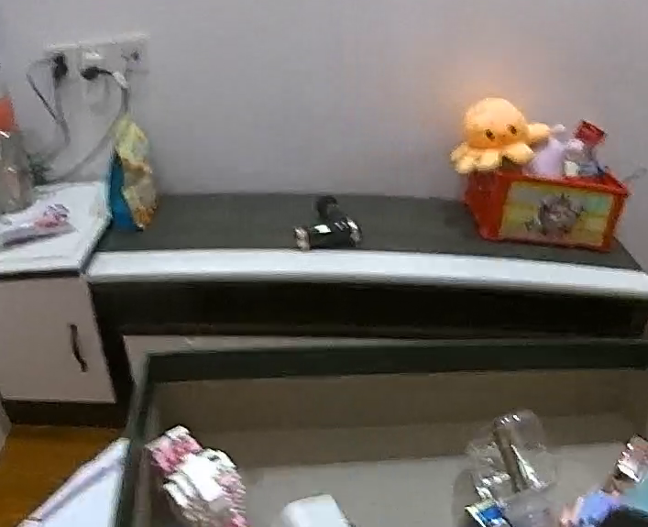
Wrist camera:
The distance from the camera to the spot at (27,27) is 110.2 cm.
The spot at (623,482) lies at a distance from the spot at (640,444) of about 2.2 cm.
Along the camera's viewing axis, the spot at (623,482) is 21.5 cm out.
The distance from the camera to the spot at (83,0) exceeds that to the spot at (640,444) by 86.5 cm.
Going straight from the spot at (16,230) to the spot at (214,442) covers 99.9 cm.
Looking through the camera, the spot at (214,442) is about 27.1 cm away.
